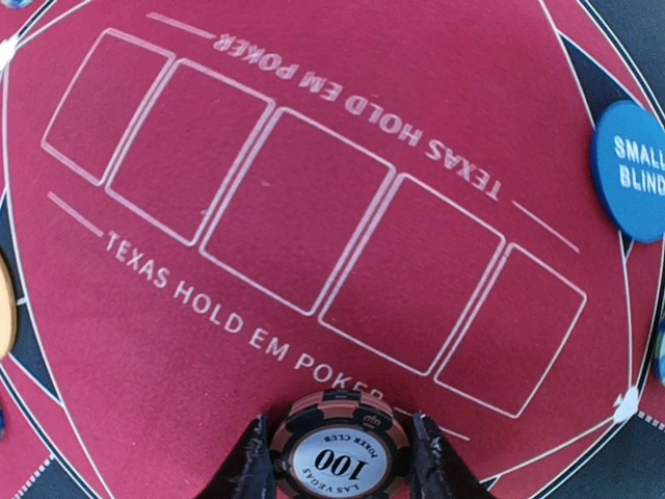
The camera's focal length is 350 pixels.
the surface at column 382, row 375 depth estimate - 4 inches
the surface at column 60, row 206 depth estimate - 4 inches
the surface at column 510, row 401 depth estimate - 4 inches
